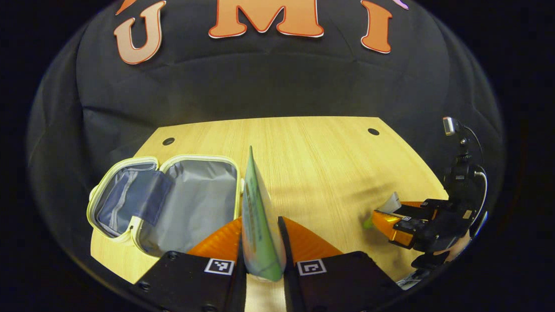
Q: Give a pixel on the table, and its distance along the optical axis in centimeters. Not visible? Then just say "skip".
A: <324, 162>, 48 centimetres
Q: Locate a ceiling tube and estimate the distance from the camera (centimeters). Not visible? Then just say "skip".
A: skip
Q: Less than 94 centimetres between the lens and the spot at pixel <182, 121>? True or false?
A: True
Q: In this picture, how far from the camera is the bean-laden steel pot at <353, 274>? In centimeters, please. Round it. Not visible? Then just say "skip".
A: skip
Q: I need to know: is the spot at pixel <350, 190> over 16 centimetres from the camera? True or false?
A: True
